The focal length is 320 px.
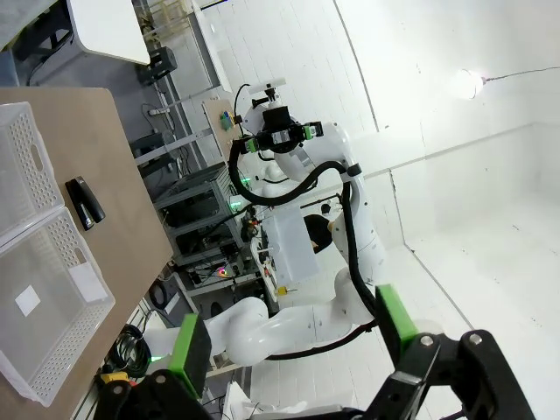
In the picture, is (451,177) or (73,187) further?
(451,177)

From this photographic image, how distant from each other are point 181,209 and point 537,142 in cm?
549.5

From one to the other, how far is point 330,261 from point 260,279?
1.77m

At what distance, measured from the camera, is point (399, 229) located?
4632 millimetres

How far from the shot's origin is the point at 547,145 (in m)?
3.85

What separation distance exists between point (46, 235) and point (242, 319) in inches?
21.68

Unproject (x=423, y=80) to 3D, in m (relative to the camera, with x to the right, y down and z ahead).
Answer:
(1.983, -1.884, 3.856)

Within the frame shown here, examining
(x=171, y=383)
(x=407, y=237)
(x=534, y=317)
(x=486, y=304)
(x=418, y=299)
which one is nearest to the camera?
(x=171, y=383)

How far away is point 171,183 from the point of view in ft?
10.14

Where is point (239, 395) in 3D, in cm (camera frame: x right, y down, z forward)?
(-17.1, 72.4, 113.3)

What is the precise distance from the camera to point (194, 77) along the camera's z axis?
12.648ft

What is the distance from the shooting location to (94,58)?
2199 millimetres

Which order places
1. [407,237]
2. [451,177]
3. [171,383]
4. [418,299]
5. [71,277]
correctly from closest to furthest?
[171,383] < [71,277] < [418,299] < [451,177] < [407,237]

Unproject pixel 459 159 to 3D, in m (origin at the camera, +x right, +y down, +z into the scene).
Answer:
(2.678, -0.835, 4.222)

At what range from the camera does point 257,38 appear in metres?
3.74

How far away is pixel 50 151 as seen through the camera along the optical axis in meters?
0.55

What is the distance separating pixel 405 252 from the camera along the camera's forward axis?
177.97 inches

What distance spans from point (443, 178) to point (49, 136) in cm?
479.9

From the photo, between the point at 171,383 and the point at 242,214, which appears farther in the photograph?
the point at 242,214

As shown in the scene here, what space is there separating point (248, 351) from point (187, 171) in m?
3.16

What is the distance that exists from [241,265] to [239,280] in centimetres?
13.9

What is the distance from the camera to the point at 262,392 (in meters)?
3.03

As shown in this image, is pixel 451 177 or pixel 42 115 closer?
pixel 42 115
